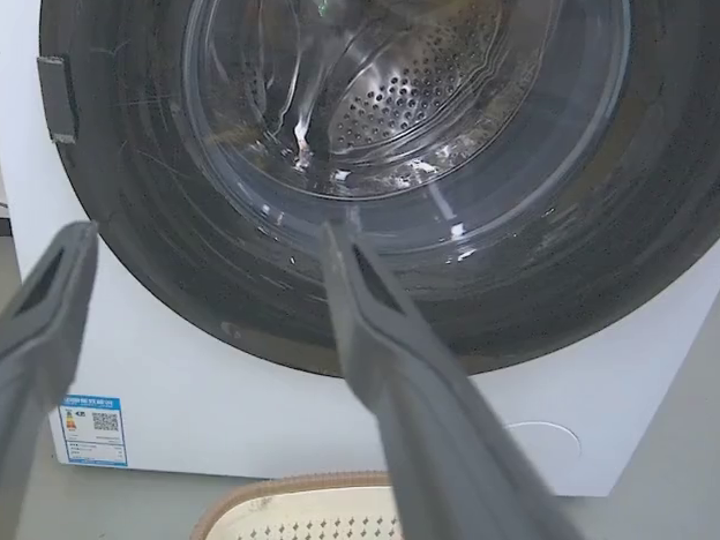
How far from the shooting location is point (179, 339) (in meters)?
0.52

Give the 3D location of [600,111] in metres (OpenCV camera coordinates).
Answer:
(0.173, -0.118, 0.452)

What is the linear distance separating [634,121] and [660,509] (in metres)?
0.51

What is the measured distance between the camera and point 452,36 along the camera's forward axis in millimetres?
443

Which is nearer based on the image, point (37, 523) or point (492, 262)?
point (492, 262)

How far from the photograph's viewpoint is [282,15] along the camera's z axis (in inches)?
16.12

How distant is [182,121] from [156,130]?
0.03 meters

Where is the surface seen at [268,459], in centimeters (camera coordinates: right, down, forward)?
(-10.0, 20.4, 62.4)

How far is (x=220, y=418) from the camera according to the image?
58.4cm

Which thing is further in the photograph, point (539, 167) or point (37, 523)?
point (37, 523)

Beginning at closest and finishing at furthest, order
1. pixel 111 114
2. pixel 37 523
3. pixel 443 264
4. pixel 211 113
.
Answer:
pixel 111 114, pixel 211 113, pixel 443 264, pixel 37 523

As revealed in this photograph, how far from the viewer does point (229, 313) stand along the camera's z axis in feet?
1.55

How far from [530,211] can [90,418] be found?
0.47 m

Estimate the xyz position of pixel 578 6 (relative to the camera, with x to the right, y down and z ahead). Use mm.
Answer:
(152, -186, 419)

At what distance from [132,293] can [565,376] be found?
1.341 feet

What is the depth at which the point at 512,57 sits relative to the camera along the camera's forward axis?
17.92 inches

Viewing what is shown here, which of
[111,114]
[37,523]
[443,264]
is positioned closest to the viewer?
[111,114]

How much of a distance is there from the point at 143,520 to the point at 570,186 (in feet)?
1.76

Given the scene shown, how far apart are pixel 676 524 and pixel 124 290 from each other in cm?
65.5

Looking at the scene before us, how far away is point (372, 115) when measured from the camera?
1.554 feet

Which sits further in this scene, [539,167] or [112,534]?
[112,534]

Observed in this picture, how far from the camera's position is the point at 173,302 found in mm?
457

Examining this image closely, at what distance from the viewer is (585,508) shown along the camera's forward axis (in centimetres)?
72.3
